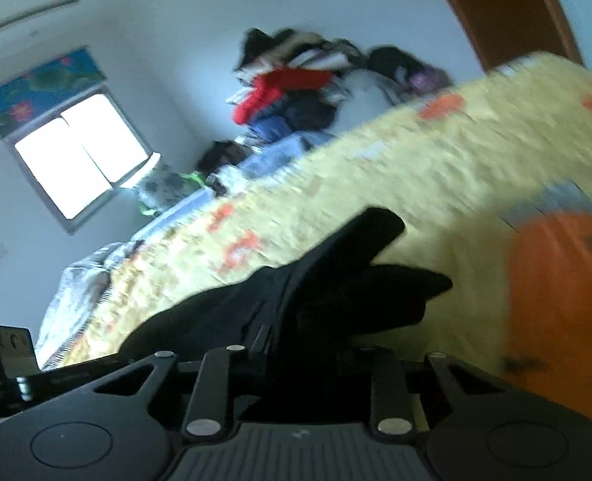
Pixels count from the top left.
Q: Can you tell how far the bedspread at 435,173 is from the camera (cm)? Number only.
A: 33.7
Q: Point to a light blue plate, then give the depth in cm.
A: not in view
